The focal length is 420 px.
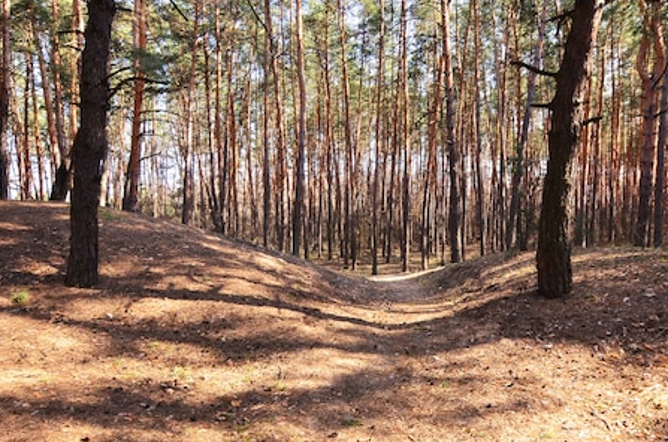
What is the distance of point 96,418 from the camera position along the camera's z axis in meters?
3.93

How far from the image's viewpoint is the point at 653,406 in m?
4.25

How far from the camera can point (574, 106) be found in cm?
631

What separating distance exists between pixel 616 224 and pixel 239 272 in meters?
25.3

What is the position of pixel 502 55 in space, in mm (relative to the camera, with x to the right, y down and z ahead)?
(9676, -9475, 23330)

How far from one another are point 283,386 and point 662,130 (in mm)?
12612

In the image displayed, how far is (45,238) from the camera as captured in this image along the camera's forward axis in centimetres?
799

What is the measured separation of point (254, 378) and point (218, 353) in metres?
0.83

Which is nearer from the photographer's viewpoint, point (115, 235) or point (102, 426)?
point (102, 426)

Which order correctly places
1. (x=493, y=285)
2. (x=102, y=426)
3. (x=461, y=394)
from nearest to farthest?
(x=102, y=426) → (x=461, y=394) → (x=493, y=285)

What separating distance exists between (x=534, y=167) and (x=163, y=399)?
39.3ft

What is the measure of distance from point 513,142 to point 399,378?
92.8ft

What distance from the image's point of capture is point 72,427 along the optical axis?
146 inches

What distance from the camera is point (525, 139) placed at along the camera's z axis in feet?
43.4

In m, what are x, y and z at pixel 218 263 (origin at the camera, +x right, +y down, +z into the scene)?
(-2.42, 0.88, 8.86)

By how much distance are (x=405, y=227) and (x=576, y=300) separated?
1451cm

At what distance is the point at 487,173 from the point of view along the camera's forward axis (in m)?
36.7

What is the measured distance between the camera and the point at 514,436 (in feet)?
13.2

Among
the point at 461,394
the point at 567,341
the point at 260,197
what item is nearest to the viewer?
the point at 461,394

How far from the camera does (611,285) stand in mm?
6828

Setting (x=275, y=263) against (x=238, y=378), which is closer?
(x=238, y=378)

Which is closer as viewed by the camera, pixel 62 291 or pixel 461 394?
pixel 461 394

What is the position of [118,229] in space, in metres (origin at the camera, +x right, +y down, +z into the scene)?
(-4.76, 0.17, 9.30)
